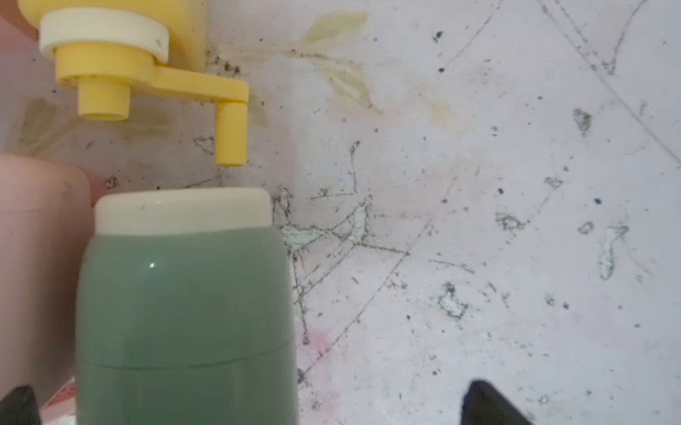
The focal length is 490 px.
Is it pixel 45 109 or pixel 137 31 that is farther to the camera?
pixel 45 109

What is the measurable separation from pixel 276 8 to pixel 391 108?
0.062m

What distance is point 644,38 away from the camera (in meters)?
0.224

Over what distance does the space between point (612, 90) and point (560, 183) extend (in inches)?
1.72

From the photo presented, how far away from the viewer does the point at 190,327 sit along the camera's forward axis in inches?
4.32

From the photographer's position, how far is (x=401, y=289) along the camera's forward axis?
8.11 inches

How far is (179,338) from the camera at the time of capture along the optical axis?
109mm

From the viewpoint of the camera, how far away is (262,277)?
121 mm

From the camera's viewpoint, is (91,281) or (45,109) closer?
(91,281)

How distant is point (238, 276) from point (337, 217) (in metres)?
0.090

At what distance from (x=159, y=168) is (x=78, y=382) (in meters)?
0.093

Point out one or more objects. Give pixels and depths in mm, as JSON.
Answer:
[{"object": "green pencil sharpener", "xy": [189, 354], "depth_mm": 109}]

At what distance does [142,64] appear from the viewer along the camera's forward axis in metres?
0.123

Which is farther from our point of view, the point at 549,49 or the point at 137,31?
the point at 549,49

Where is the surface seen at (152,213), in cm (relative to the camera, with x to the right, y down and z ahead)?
(-4.5, 0.0, 11.3)

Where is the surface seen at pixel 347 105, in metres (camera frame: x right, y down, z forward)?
(0.002, -0.042, 0.202)

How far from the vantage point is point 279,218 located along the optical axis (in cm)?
19.7

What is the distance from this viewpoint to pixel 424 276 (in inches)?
8.18
